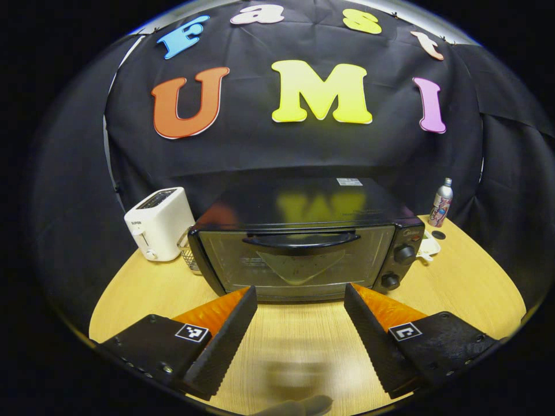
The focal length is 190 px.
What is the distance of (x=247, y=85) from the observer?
46.1cm

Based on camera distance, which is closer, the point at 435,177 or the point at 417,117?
the point at 417,117

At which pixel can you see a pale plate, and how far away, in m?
(300,266), 0.229 m

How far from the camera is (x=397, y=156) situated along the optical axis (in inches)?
20.40

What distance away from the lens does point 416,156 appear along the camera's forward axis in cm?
51.1

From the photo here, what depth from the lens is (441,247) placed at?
33.9 centimetres

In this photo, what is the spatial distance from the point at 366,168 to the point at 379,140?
0.405 ft

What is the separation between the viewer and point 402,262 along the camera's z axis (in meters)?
0.198

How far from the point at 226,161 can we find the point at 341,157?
1.175 ft

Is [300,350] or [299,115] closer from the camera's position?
[300,350]

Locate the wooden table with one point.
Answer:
(472, 283)

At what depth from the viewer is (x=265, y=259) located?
22.5cm

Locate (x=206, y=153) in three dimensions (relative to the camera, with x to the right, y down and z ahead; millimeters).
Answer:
(-229, -194, 534)

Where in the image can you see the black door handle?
(302, 239)

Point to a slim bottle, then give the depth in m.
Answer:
[441, 203], 0.388 m

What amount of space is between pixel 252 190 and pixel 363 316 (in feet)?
0.921

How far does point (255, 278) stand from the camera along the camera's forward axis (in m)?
0.247

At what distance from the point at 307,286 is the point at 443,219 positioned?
0.501 metres

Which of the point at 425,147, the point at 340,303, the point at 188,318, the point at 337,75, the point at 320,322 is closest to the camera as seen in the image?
the point at 188,318

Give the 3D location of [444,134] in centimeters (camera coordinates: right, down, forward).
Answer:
(64.7, -34.7, 45.2)

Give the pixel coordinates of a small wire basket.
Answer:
(189, 259)

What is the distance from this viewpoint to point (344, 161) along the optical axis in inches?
21.12

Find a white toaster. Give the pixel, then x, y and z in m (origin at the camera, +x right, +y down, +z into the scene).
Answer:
(158, 223), at (-0.272, 0.038, 0.356)
